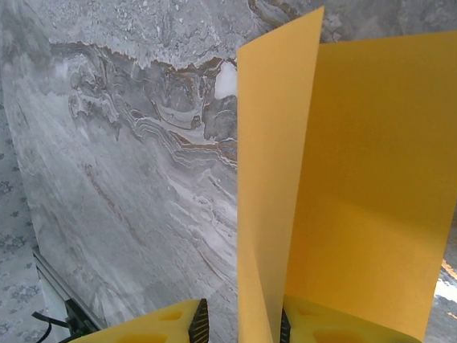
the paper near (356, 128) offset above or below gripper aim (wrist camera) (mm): up 45
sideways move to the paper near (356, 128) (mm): right 42
